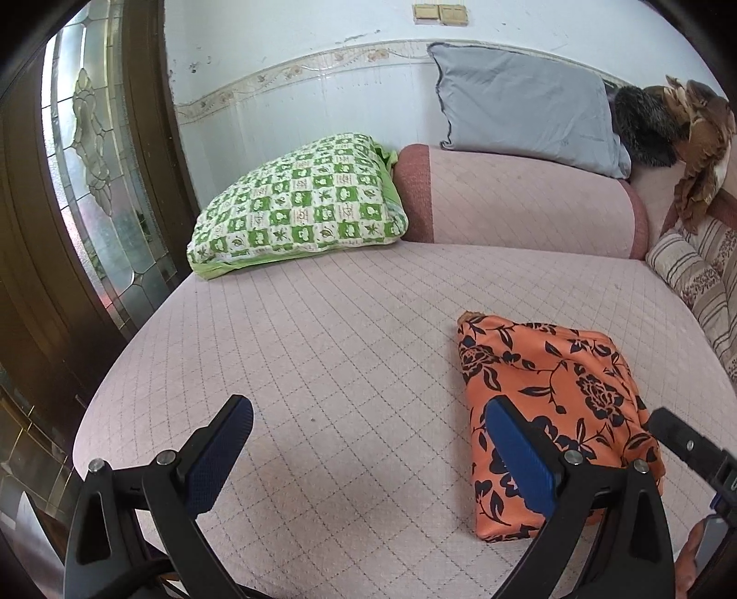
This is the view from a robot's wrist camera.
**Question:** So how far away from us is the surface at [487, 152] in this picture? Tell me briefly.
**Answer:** It's about 65.5 centimeters away.

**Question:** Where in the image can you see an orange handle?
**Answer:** I can't tell, because I don't see any orange handle.

